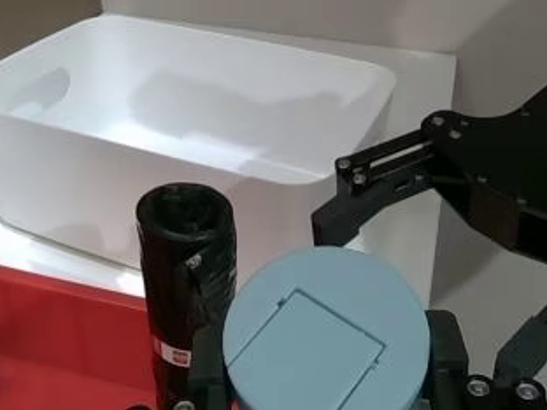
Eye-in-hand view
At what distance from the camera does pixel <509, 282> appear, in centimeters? 106.9
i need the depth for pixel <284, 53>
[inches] 23.4
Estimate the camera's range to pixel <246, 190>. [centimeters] 42.6
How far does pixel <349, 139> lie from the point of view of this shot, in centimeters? 61.9
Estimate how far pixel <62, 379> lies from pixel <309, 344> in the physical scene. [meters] 0.309
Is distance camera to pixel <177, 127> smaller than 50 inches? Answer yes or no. yes
